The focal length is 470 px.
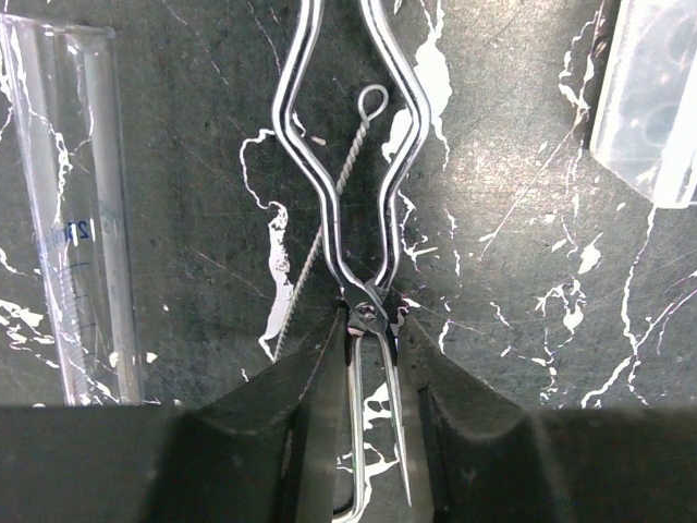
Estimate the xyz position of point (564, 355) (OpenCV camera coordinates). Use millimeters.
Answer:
(72, 31, 153)

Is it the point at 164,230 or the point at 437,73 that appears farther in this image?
the point at 164,230

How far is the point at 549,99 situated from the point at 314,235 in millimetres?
71

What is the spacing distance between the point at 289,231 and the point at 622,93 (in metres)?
0.089

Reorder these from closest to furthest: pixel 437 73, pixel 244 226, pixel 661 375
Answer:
pixel 437 73, pixel 244 226, pixel 661 375

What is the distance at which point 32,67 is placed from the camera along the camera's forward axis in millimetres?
115

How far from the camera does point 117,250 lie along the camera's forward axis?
140mm

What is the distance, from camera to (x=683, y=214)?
4.95 inches

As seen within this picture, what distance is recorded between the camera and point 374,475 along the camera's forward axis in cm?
18.7

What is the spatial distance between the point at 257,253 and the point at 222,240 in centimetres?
1.0

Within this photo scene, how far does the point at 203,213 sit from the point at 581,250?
108 millimetres

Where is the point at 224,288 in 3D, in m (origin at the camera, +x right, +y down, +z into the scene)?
(-0.037, 0.008, 0.145)

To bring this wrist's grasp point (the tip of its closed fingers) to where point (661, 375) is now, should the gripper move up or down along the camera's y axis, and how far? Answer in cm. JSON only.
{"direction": "down", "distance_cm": 2.0}

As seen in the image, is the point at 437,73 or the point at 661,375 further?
the point at 661,375

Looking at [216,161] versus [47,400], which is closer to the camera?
[216,161]

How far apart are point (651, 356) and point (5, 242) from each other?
0.671ft

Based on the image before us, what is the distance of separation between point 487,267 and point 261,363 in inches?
3.16

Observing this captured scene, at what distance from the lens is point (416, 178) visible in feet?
0.409

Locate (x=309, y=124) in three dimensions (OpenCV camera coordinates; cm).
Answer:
(-0.9, -3.4, 11.8)

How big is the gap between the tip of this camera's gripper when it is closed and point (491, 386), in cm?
5.1

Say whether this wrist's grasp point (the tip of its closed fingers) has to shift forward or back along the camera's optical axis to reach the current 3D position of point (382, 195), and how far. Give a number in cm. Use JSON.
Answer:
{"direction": "back", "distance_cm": 2.4}

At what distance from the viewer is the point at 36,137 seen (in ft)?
0.406

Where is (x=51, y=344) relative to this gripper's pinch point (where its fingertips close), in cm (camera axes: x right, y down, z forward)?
(-10.4, 0.8, 1.0)

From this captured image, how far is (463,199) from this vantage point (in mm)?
127

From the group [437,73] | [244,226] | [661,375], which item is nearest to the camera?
[437,73]

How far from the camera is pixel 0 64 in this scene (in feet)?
0.379

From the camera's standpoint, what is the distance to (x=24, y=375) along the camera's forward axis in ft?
0.547
